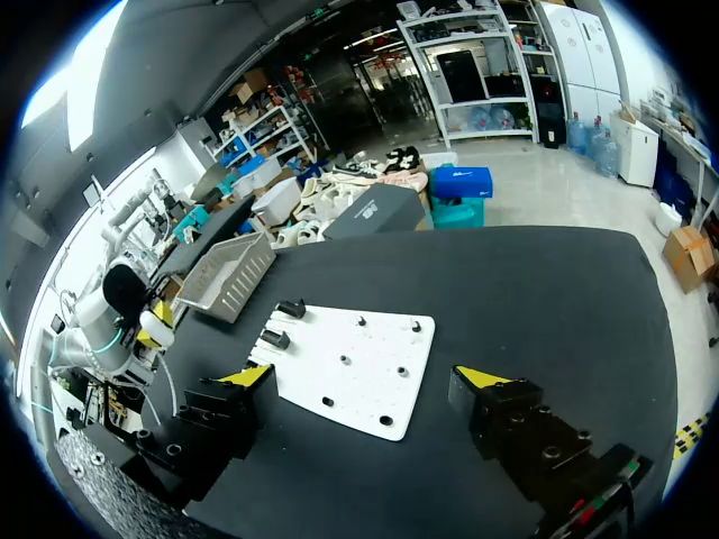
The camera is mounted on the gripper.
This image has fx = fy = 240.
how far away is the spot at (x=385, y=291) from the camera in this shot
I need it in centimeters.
The distance from the camera to the spot at (x=385, y=291) is 36.3 cm.
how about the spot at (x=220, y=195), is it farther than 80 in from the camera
yes
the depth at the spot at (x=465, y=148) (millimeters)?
The z-distance from the camera to the spot at (x=465, y=148) is 2335 mm.
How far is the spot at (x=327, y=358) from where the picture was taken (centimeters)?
The spot at (x=327, y=358) sits 31.4 cm from the camera.
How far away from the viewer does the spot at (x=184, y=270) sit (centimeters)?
From where the picture was taken, the spot at (x=184, y=270) is about 112.0 cm away.
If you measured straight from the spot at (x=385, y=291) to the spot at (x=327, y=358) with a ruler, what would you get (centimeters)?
The spot at (x=385, y=291) and the spot at (x=327, y=358) sit about 13.4 cm from each other.
